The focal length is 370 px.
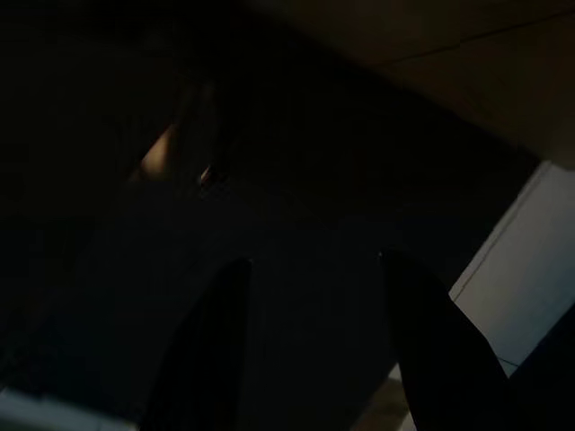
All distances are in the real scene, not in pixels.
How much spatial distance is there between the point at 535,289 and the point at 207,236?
2.377ft

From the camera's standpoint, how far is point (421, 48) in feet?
1.178

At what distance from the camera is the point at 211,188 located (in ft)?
2.005

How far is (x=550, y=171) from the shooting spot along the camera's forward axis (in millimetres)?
660

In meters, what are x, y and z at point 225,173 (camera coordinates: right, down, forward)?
(-0.104, -0.057, 0.601)

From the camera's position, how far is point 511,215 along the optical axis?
2.201 feet

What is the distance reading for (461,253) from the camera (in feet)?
2.140

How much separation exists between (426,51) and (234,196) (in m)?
0.363

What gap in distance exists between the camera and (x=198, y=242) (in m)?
0.636

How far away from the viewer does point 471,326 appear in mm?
79

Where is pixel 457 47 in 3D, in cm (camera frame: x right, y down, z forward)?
(14.3, -13.7, 31.1)

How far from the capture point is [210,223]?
625mm

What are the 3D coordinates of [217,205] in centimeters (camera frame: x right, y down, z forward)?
(-12.1, -0.6, 61.6)

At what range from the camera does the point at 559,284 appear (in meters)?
0.810
